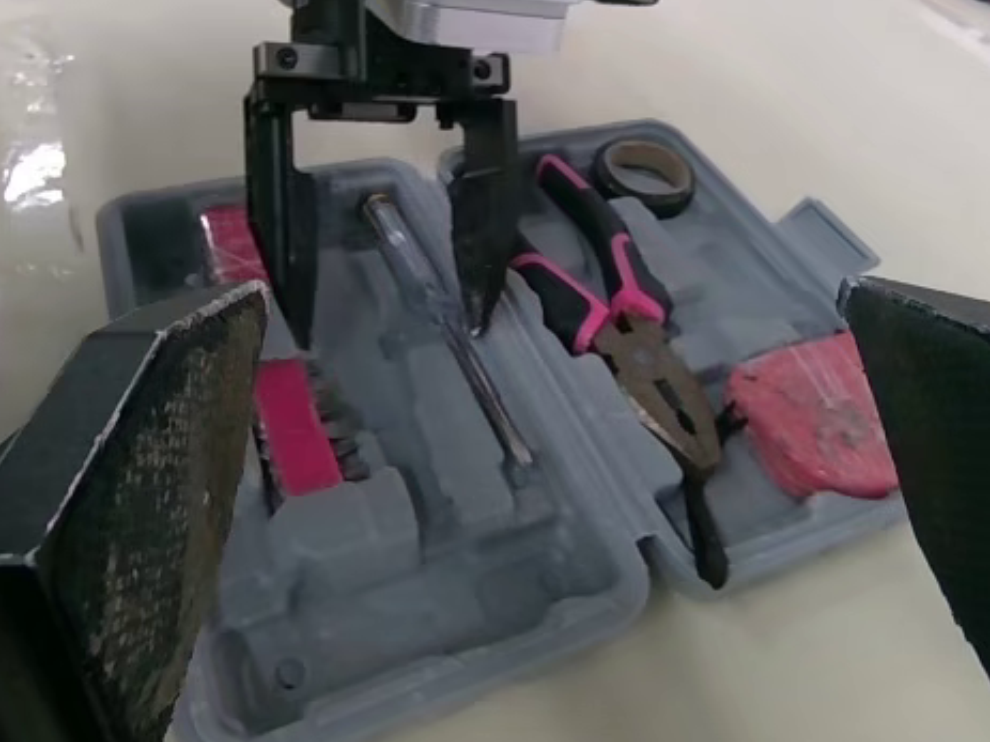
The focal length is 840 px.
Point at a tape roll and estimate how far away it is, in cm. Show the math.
Location: (638, 169)
Edges: (598, 153), (692, 195)
Apparent span = √((692 - 598)² + (195 - 153)²) = 103 px
True span ≈ 4.2 cm
Depth = focal length · true span / apparent span = 840 · 4.2 / 103 = 34.3 cm
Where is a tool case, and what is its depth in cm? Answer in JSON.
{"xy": [396, 593], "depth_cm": 21.7}
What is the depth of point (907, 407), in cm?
8.8
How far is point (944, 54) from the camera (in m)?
0.540
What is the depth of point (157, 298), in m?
0.283
